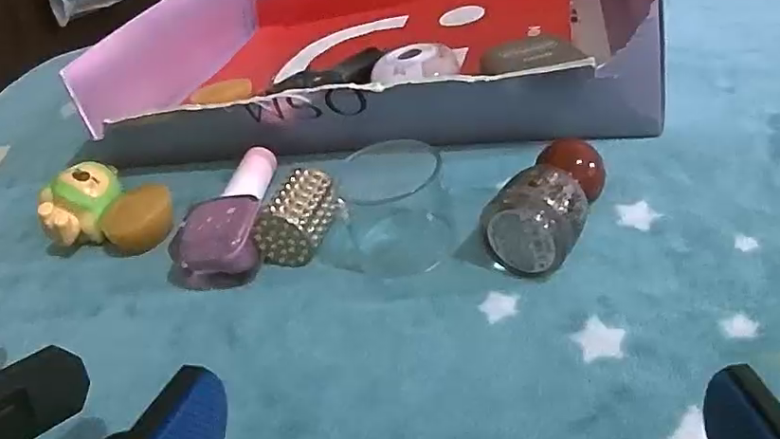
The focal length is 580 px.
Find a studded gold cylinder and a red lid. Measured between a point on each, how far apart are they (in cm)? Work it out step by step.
Studded gold cylinder: at (297, 217), depth ≈ 20.4 cm
Red lid: at (574, 167), depth ≈ 19.9 cm
Offset in the image plane ≈ 10.0 cm
Depth offset = 20.4 - 19.9 = 0.5 cm
Distance = √(offset in the image plane² + depth offset²) = √(10.0² + 0.5²) = 10.0 cm
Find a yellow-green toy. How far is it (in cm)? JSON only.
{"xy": [76, 201], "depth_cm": 23.5}
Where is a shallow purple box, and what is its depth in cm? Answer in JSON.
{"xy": [638, 106], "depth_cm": 23.4}
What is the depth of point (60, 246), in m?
0.25
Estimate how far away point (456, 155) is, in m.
0.26
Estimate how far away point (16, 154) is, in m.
0.37
